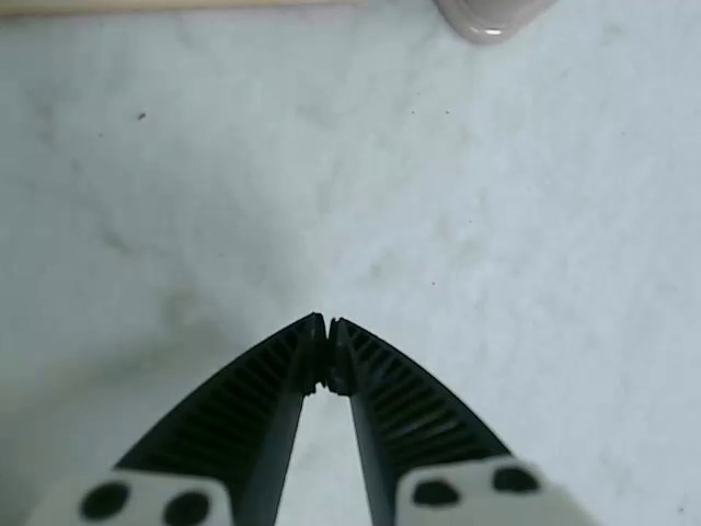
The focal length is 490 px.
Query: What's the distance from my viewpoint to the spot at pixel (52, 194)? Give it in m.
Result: ~0.135 meters
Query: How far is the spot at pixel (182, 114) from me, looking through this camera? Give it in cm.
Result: ~14.9 centimeters
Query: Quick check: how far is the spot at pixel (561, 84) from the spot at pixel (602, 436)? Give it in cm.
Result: ~15.6 centimeters
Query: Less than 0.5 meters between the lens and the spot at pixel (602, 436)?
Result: yes
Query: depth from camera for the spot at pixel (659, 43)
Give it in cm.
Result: ~24.0 centimeters
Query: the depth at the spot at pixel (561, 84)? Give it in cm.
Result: ~21.2 centimeters
